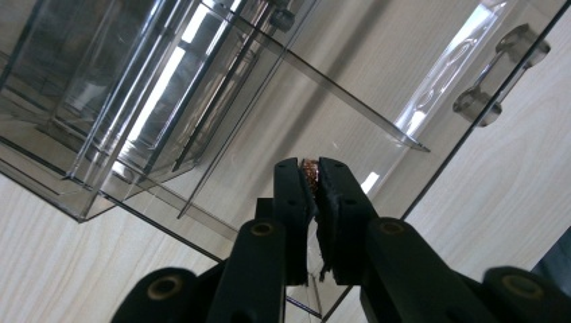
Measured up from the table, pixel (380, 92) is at 0 centimeters.
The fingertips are 8 centimeters off the table.
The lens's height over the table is 19 centimeters.
